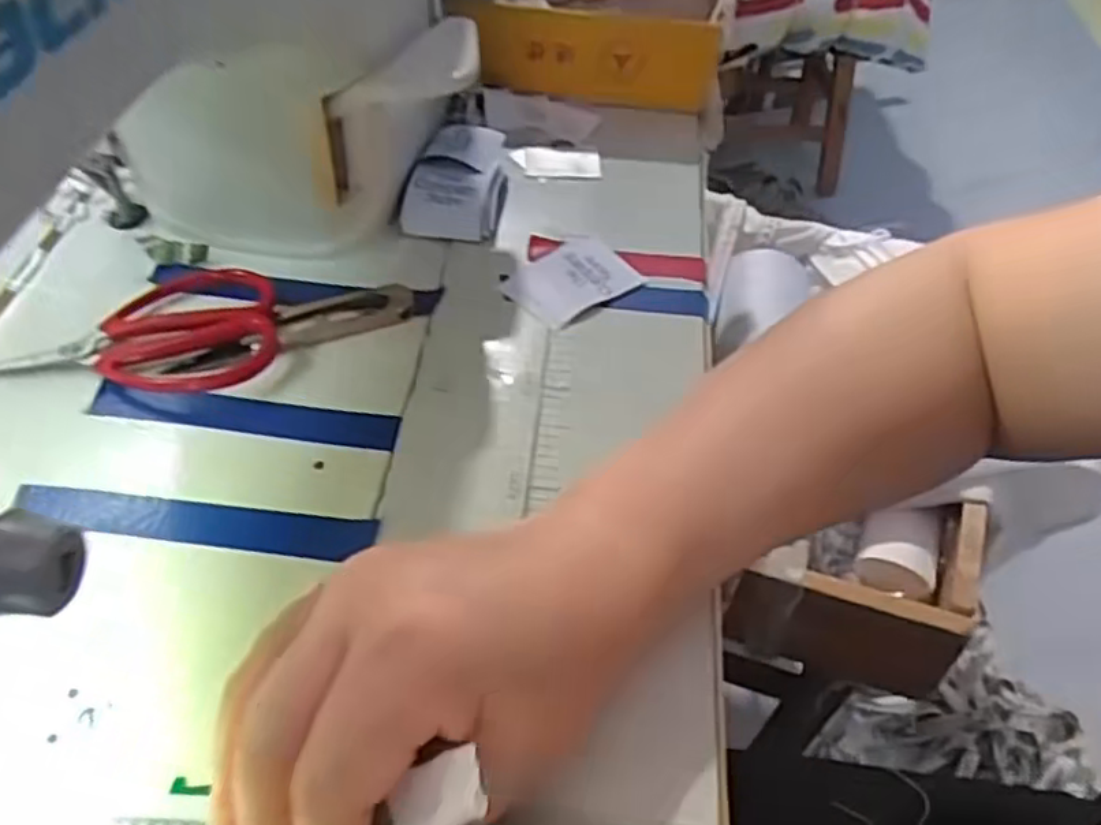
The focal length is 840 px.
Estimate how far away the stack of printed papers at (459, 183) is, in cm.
41.8
